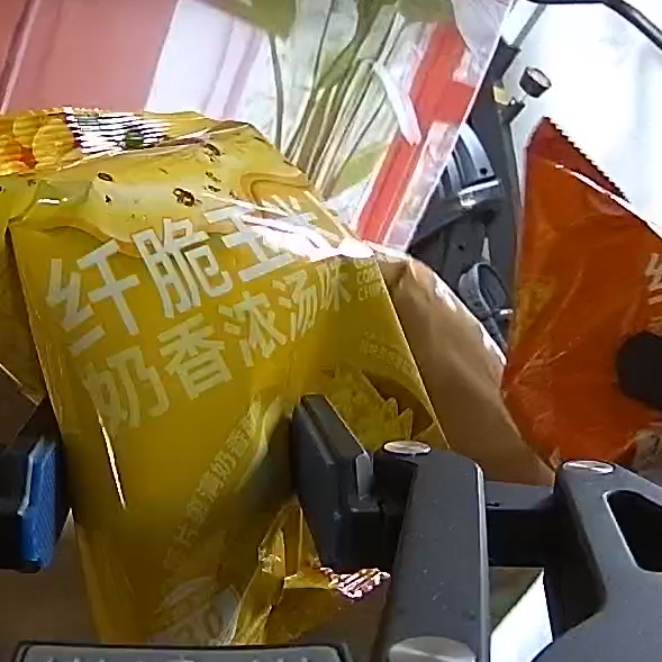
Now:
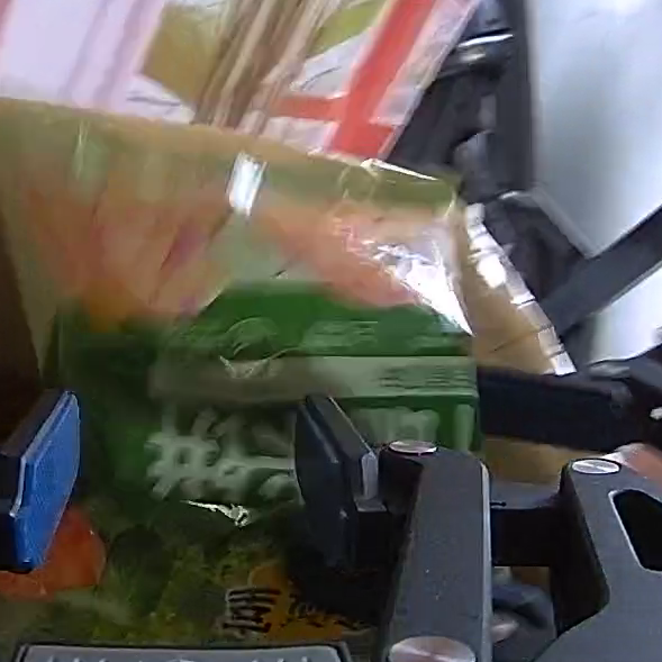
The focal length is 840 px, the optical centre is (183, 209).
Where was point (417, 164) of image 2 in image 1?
hidden
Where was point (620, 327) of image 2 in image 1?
hidden
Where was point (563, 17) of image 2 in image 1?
hidden
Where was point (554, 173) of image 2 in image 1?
hidden
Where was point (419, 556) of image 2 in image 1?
on the gripper
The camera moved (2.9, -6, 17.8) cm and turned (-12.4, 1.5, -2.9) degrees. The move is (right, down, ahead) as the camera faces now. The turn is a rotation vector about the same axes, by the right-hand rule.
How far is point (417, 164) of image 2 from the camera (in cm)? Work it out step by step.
In image 1: hidden, so can't triangulate
Depth ~ 132.7 cm
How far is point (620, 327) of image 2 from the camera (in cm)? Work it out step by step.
In image 1: hidden, so can't triangulate
Depth ~ 102.8 cm
